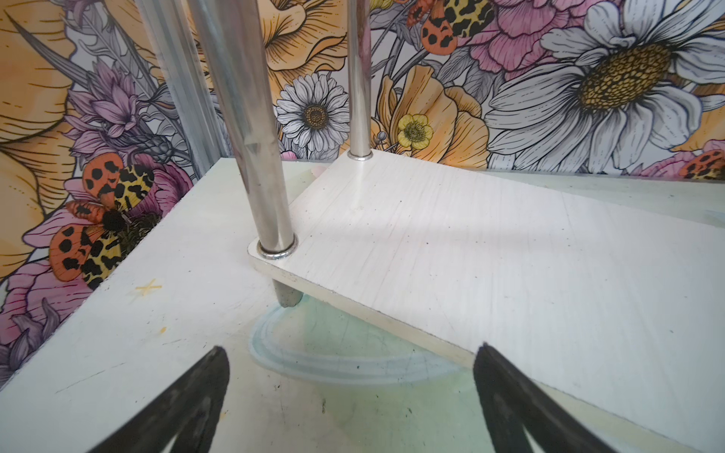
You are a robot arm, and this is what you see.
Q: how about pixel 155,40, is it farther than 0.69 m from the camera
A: no
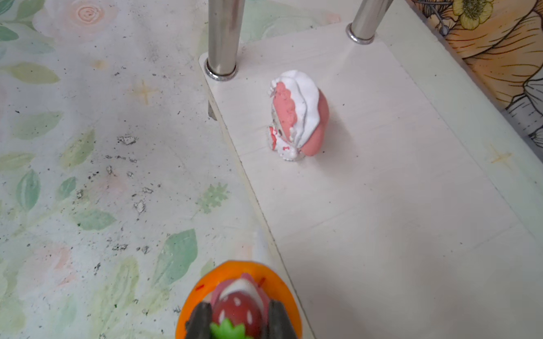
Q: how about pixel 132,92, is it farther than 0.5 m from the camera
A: no
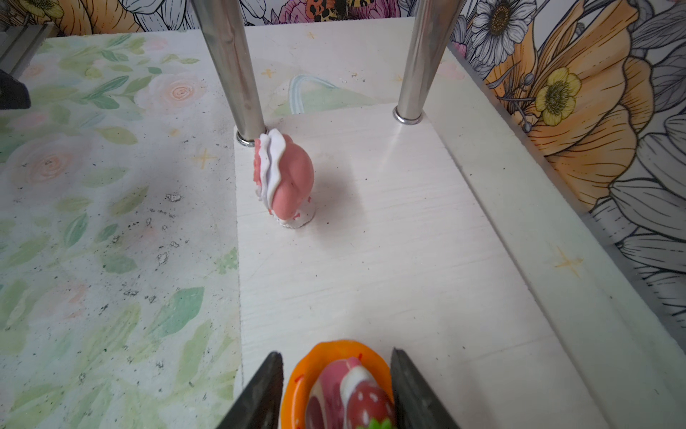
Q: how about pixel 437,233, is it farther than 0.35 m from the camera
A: no
